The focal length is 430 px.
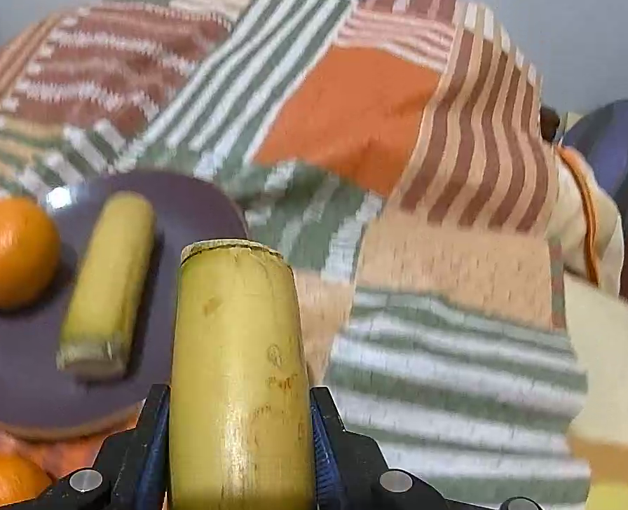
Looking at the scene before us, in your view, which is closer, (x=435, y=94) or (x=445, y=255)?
(x=445, y=255)

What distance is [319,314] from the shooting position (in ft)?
0.706

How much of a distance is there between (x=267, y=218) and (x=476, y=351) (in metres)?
0.158

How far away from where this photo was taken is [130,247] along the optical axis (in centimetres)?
20.9

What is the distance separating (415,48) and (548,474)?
0.381 metres

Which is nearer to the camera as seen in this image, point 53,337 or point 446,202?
point 53,337

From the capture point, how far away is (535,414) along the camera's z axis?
17.4cm

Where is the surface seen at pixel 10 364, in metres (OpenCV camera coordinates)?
(-0.159, 0.056, 0.183)

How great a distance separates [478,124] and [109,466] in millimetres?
375

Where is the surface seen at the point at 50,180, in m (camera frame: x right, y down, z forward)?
(-0.192, -0.060, 0.277)

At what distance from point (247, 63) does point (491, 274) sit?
28.7 cm

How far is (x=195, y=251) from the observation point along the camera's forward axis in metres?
0.116

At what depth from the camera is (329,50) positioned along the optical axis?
1.280 feet

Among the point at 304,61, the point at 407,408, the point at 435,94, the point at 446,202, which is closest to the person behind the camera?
the point at 407,408

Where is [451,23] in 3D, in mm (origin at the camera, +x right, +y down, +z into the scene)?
(166, -262, 426)

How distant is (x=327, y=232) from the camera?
25.4 cm

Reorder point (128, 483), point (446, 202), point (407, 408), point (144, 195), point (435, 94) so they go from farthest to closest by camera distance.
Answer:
1. point (435, 94)
2. point (446, 202)
3. point (144, 195)
4. point (407, 408)
5. point (128, 483)

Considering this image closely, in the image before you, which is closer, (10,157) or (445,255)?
(445,255)

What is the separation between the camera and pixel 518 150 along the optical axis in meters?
0.343

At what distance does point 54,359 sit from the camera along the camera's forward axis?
0.190 m

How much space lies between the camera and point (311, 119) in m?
0.326

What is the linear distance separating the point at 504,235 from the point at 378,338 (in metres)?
0.122

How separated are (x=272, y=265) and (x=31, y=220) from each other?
172 mm
